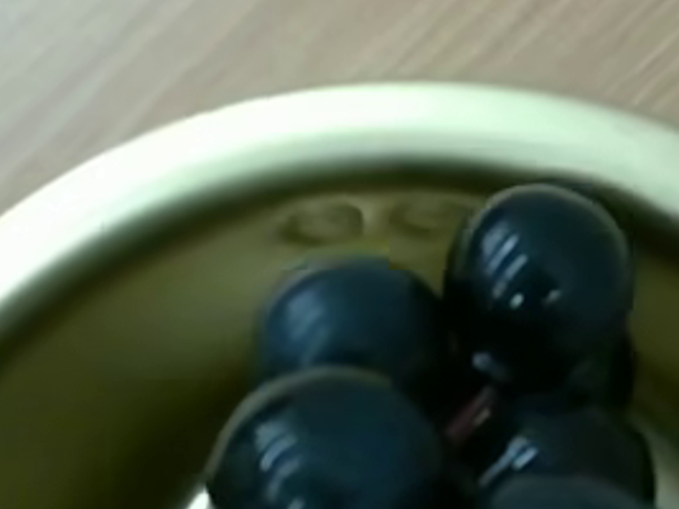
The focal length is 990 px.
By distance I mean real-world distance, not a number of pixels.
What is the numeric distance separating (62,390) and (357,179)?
5.0 centimetres

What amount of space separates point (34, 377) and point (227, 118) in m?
0.042

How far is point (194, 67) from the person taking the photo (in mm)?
209

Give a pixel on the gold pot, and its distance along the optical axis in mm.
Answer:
[380,125], 116 mm

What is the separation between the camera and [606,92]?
187 mm

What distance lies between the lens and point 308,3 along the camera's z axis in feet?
0.679

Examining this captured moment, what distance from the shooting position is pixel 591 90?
18.8 centimetres

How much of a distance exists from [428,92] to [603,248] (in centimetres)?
3.2

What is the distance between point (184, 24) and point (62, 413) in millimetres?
103

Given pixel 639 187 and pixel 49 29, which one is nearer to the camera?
pixel 639 187

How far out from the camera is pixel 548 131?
0.110 meters

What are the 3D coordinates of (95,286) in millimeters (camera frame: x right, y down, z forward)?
(-30, 4, 125)

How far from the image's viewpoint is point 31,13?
0.222 m

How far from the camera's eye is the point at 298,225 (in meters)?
0.124

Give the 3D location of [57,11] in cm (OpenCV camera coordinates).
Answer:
(-5.9, -5.0, 22.1)

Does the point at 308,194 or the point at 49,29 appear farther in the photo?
the point at 49,29

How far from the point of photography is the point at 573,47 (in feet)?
0.627
